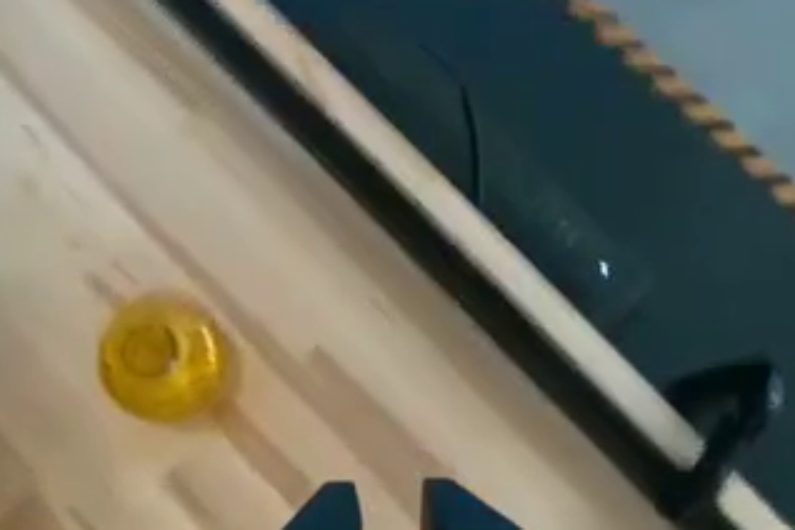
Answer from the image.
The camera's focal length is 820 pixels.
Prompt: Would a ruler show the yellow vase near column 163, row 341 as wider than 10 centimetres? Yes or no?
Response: No.

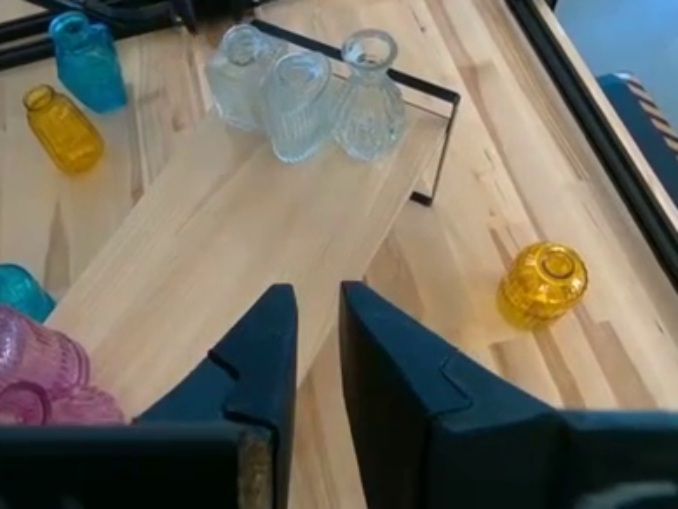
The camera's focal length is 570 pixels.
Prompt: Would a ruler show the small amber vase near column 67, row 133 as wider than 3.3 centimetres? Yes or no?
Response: Yes.

